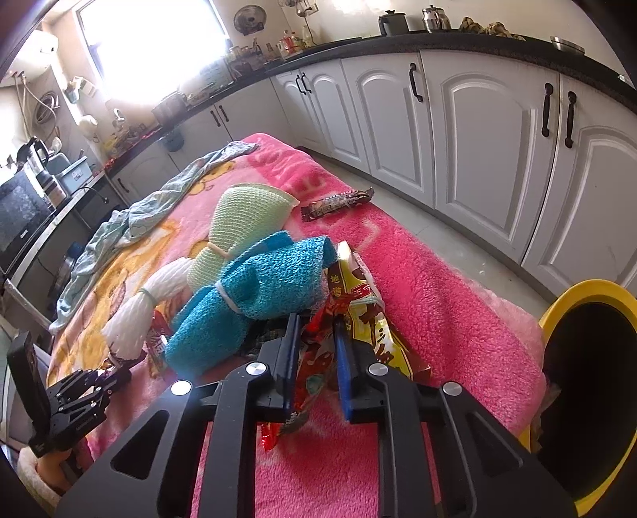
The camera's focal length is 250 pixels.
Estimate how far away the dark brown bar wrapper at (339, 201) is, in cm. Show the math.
True size ~ 8.5 cm
Endpoints: (301, 214), (373, 191)
Size in the image = sqrt((373 - 301)**2 + (214 - 191)**2) = 76 px
Depth = focal length * true size / size in the image = 250 * 8.5 / 76 = 28.0 cm
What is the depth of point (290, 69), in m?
1.039
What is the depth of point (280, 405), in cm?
6.6
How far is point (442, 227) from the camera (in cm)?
90.3
